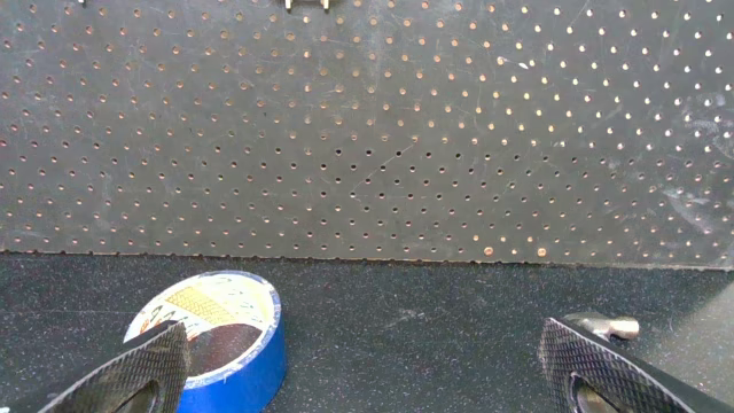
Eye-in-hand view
(1) Which side of the fingers is the pegboard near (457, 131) on, and how far over?
Options: left: 7.2 cm | right: 7.2 cm
Solution: right: 7.2 cm
(2) Suppose you drive the end effector forward by 10 cm. Would you still come up short of the pegboard?
Options: Yes | No
Solution: Yes
(3) The tape roll right of the gripper?
Options: No | Yes
Solution: No
